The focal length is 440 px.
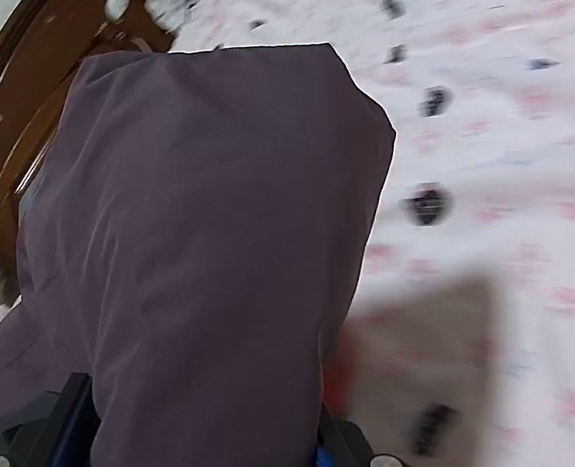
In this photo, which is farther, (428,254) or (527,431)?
(428,254)

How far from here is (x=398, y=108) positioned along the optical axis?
1.319 feet

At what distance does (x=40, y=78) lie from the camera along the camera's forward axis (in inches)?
40.72

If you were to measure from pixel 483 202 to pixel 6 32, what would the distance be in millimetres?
1264

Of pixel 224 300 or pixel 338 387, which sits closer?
pixel 224 300

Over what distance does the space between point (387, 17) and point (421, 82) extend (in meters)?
0.19

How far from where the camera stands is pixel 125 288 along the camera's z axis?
0.288 feet

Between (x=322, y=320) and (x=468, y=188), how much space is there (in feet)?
0.73

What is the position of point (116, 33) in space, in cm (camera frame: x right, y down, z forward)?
(-46.0, -58.7, 109.9)

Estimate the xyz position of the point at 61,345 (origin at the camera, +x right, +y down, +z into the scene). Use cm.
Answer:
(-6.4, 3.2, 11.1)

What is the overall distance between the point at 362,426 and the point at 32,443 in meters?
0.21

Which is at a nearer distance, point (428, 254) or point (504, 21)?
point (428, 254)

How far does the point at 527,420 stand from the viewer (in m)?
0.17

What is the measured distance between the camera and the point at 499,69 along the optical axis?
31.4 centimetres

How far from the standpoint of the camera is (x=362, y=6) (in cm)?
56.0

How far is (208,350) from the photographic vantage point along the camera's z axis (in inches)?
3.16

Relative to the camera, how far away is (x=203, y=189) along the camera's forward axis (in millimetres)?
95

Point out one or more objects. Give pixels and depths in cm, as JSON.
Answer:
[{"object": "dark wooden headboard", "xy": [31, 89], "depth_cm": 102.7}]
